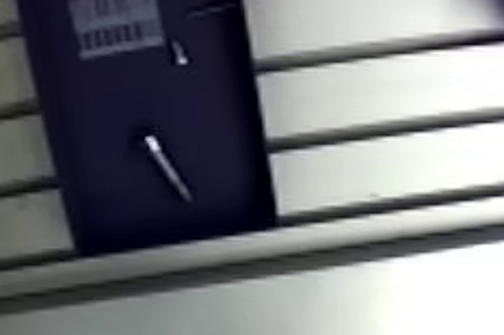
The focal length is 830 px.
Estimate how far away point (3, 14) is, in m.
0.472
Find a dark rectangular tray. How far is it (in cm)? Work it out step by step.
Position in the image: (74, 152)
Opposite edges: (36, 89), (250, 48)
Span in the image = sqrt((250 - 36)**2 + (89 - 48)**2) = 218 px
True span ~ 12.7 cm
Depth = focal length * true span / span in the image = 830 * 12.7 / 218 = 48.4 cm
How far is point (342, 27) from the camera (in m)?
0.474
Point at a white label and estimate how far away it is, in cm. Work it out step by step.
Position in the image: (115, 20)
Opposite edges: (75, 31), (160, 14)
Span in the image = sqrt((160 - 75)**2 + (31 - 14)**2) = 87 px
True span ~ 5.1 cm
Depth = focal length * true span / span in the image = 830 * 5.1 / 87 = 48.7 cm
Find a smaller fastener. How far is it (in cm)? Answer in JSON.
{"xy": [180, 50], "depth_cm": 47.2}
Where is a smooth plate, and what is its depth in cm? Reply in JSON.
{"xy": [405, 314], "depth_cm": 53.8}
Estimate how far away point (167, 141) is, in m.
0.497
